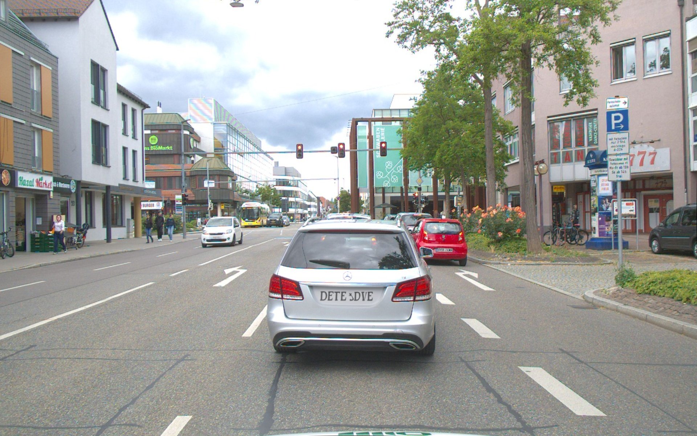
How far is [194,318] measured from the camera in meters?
8.81

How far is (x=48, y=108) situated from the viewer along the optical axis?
27338 mm

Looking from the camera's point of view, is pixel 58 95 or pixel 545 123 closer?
pixel 58 95

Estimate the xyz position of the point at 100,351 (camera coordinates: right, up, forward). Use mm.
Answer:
(-2861, -1474, 6617)

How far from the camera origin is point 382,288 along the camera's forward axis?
5661mm

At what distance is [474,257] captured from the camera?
68.3ft

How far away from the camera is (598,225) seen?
83.5 feet

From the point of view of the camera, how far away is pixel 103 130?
1357 inches

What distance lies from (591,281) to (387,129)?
6023 cm

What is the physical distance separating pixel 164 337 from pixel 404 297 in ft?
11.4

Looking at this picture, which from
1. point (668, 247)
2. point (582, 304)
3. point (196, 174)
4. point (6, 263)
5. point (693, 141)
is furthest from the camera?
point (196, 174)

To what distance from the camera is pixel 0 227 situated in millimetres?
24005

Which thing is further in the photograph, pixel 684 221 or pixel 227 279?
pixel 684 221

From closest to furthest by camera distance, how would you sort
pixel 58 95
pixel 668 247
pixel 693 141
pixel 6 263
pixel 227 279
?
pixel 227 279, pixel 6 263, pixel 668 247, pixel 58 95, pixel 693 141

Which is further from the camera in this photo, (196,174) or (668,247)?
(196,174)

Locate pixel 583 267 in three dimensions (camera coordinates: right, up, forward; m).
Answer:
(6.88, -1.50, 17.59)

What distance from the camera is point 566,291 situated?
12380 millimetres

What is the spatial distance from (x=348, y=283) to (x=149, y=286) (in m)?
8.19

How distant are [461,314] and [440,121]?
2559 cm

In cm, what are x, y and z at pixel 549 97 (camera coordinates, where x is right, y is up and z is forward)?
(1250, 713, 3747)

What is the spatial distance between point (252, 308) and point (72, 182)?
2358 cm

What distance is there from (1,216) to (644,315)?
24.1 metres

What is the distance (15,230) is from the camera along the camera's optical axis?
963 inches
